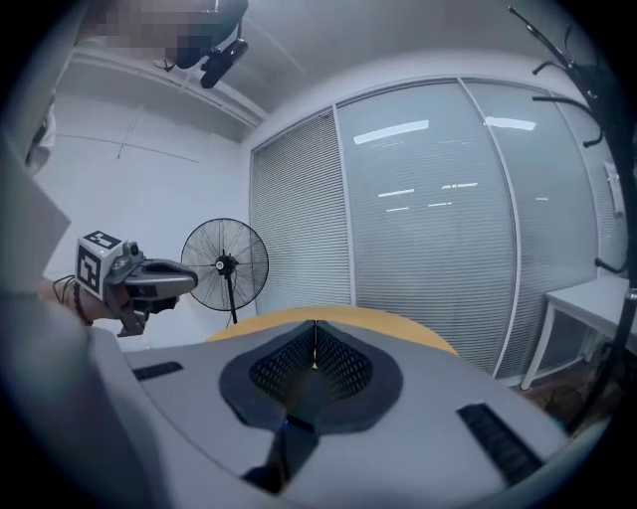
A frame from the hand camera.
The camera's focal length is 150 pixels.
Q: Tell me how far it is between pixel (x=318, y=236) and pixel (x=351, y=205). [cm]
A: 34.9cm.
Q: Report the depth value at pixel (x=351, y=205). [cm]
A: 101.9cm.
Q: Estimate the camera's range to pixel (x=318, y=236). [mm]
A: 1170mm.
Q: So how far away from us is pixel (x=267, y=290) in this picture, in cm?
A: 148.4cm.
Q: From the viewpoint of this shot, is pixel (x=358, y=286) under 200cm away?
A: Yes.
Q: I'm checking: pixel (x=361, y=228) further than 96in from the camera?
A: No.
